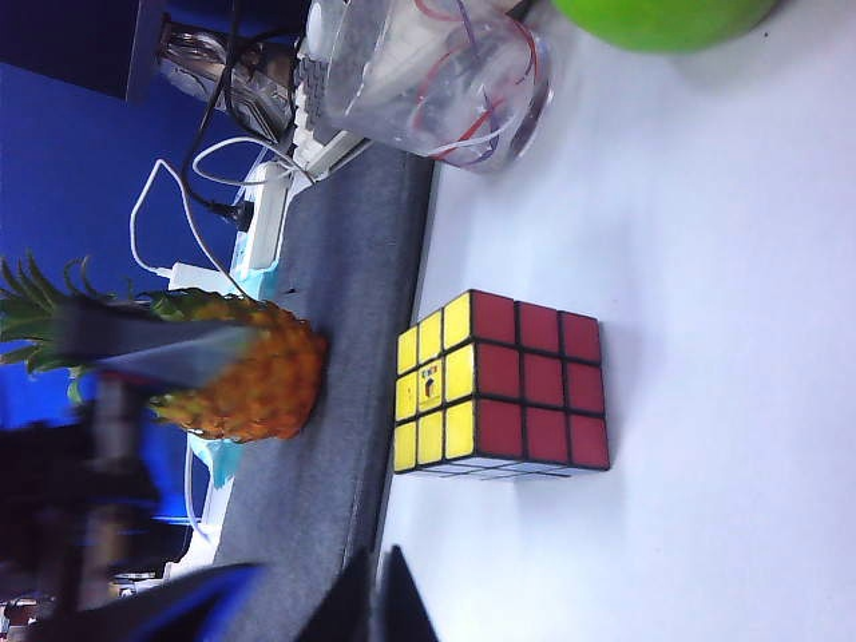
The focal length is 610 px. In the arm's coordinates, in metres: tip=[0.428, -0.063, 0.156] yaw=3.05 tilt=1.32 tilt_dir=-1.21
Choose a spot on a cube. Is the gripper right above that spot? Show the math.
Cube: pixel (500, 381)
Spot straight below the gripper: (831, 602)
Gap right in the image ≈ -0.062 m
Gap up in the image ≈ 0.068 m
Image right, in the arm's axes = (cos(yaw), sin(yaw)) = (cos(3.05), sin(3.05)) = (-0.996, 0.091)
Image up, in the arm's axes = (-sin(yaw), cos(yaw)) = (-0.091, -0.996)
Move = gap right · image right + gap up · image up = -0.062 · (-0.996, 0.091) + 0.068 · (-0.091, -0.996) = (0.056, -0.073) m
New position = tip + move = (0.428, -0.063) + (0.056, -0.073) = (0.484, -0.136) m
Length of the move = √(0.056² + (-0.073)²) = 0.092 m
Lined up (within 0.02 m)? 0.092 ≥ 0.02, so no
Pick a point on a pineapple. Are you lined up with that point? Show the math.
Pineapple: pixel (262, 395)
Spot straight below the gripper: (831, 602)
Gap right in the image ≈ -0.304 m
Gap up in the image ≈ 0.140 m
Image right, in the arm's axes = (cos(yaw), sin(yaw)) = (cos(3.05), sin(3.05)) = (-0.996, 0.091)
Image up, in the arm's axes = (-sin(yaw), cos(yaw)) = (-0.091, -0.996)
Move = gap right · image right + gap up · image up = -0.304 · (-0.996, 0.091) + 0.140 · (-0.091, -0.996) = (0.290, -0.167) m
New position = tip + move = (0.428, -0.063) + (0.290, -0.167) = (0.718, -0.230) m
Length of the move = √(0.290² + (-0.167)²) = 0.335 m
Lined up (within 0.02 m)? 0.335 ≥ 0.02, so no
